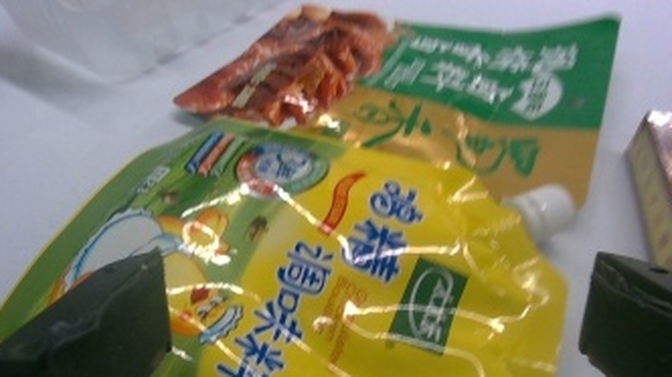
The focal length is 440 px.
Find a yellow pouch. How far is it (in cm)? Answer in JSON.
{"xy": [332, 305], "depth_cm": 15.5}
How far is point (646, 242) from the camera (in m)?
0.186
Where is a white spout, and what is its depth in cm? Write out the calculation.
Location: (543, 209)
Opposite edges: (531, 190), (561, 230)
Apparent span = √((561 − 531)² + (230 − 190)²) = 50 px
Actual span ≈ 2.0 cm
Depth = focal length × actual span / apparent span = 440 × 2.0 / 50 = 17.6 cm
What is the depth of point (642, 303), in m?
0.075
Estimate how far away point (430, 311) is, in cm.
15.3
